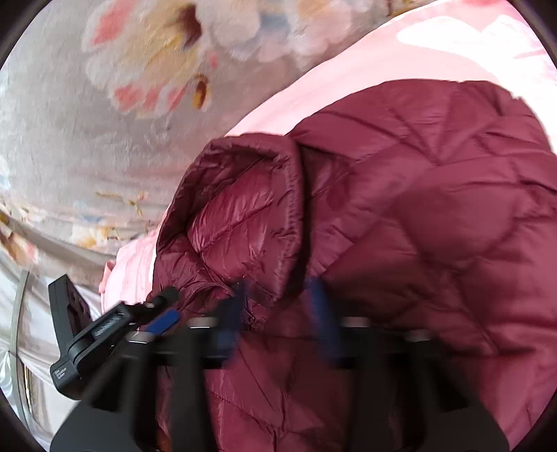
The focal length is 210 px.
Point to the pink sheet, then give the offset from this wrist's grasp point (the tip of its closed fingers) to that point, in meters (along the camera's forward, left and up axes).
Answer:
(383, 63), offset (0.019, -0.104, 0.199)

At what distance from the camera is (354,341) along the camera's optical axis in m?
0.07

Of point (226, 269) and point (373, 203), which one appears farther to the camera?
point (226, 269)

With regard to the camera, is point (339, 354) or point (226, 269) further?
point (226, 269)

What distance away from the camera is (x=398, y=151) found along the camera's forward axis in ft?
0.31

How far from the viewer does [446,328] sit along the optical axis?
0.07 metres

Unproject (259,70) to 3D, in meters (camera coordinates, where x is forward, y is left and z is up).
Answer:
(0.223, 0.024, 0.200)

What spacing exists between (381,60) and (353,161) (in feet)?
0.50

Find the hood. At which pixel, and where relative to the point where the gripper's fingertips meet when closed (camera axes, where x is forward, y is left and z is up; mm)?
[240,223], offset (65, 36, 38)

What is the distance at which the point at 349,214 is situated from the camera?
4.36 inches

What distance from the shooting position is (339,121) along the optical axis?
0.410ft

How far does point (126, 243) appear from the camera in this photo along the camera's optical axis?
518 mm

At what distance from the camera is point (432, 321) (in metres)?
0.07

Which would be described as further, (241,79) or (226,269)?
(241,79)

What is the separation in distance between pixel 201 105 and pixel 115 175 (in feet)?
0.69

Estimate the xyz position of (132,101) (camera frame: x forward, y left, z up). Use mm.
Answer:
(193, 188, 159)

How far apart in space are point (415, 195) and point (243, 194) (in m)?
0.15

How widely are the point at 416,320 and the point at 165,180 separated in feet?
1.36

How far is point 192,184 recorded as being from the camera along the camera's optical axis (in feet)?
0.75
